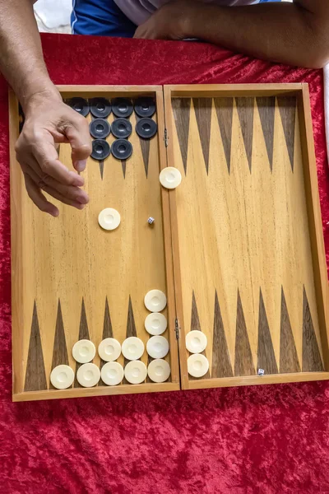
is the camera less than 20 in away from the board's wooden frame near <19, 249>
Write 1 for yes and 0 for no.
0
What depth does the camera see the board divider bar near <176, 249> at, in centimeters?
Around 122.2 cm.
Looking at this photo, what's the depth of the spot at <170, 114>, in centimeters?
Depth: 126.7 cm.
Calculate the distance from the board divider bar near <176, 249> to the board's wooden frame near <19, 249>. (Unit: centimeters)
Around 24.6 cm.
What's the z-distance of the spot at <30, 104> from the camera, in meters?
Somewhere near 1.155 m.
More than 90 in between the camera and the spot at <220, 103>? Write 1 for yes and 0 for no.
0
